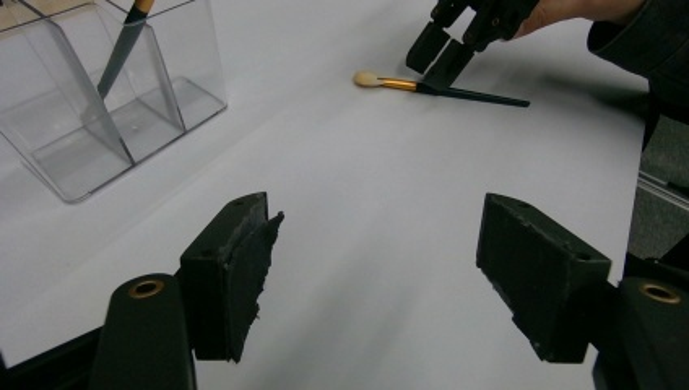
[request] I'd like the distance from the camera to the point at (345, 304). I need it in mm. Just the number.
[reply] 194
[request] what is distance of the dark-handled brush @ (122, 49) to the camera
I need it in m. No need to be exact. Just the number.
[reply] 0.18
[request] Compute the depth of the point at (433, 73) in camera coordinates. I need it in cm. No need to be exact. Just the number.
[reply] 29
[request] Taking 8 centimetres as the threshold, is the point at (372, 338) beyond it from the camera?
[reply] Yes.
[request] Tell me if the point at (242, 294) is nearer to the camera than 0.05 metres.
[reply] No.
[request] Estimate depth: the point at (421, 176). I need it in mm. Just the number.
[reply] 256
